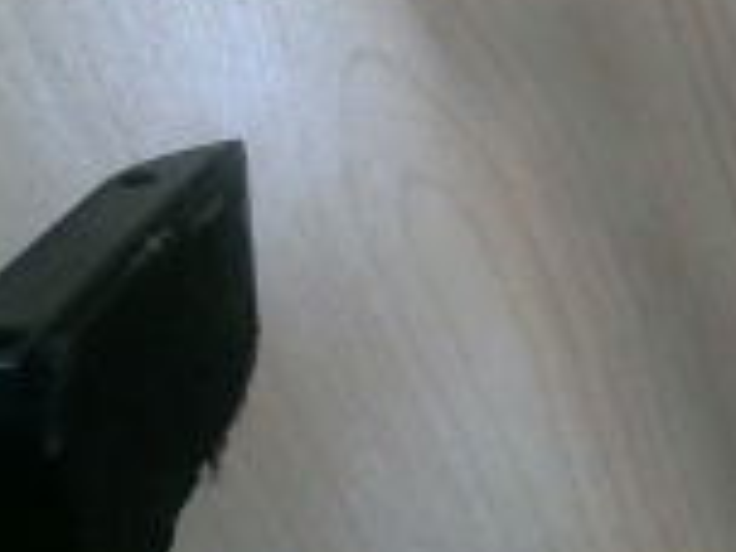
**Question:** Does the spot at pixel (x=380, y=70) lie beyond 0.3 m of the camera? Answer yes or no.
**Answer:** No

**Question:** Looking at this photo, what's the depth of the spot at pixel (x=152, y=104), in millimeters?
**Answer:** The camera is 170 mm from the spot at pixel (x=152, y=104).

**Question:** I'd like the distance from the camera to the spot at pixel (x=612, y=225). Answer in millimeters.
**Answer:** Roughly 167 mm from the viewpoint.

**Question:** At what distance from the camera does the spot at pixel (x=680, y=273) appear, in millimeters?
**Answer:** 169 mm, roughly.

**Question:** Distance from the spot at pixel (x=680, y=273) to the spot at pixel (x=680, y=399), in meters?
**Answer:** It comes to 0.023 m.

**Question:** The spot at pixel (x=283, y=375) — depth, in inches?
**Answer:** The depth is 7.2 in.

